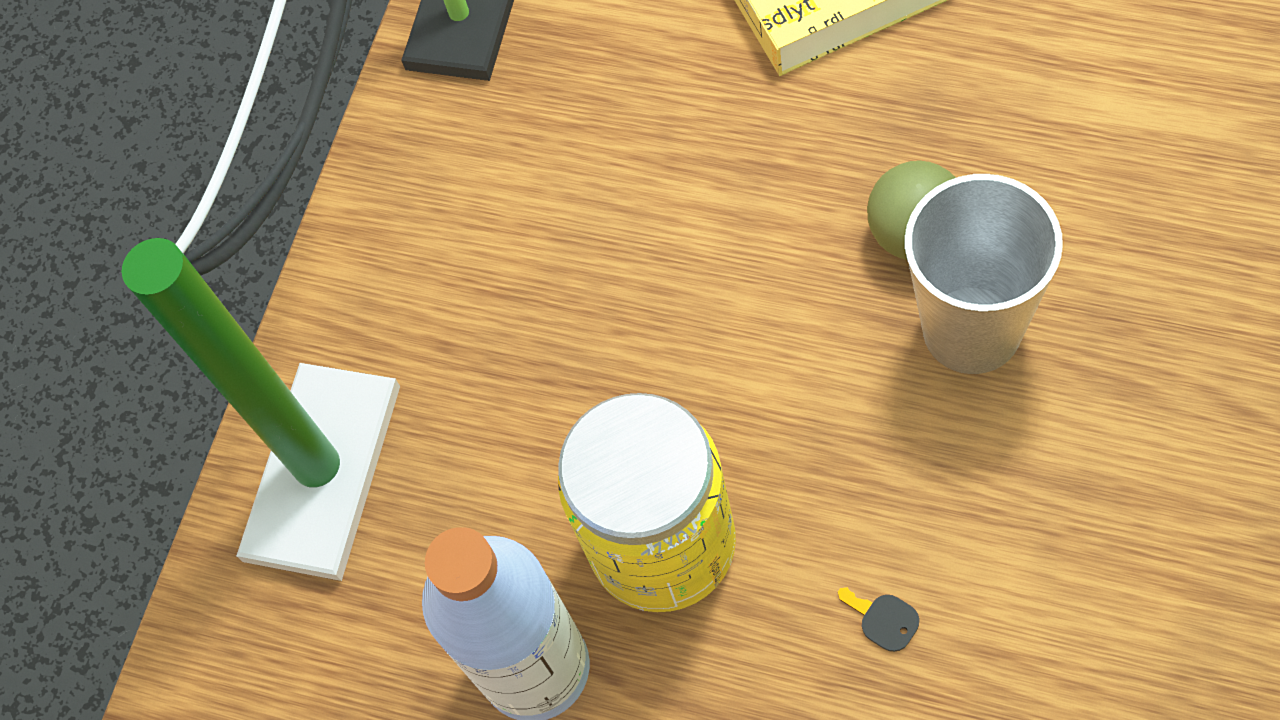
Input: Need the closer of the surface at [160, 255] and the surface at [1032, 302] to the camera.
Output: surface at [160, 255]
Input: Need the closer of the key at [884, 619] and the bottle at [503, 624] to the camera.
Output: bottle
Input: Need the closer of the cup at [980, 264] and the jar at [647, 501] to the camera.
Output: jar
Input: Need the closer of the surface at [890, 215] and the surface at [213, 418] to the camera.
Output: surface at [890, 215]
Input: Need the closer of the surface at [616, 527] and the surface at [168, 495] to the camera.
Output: surface at [616, 527]
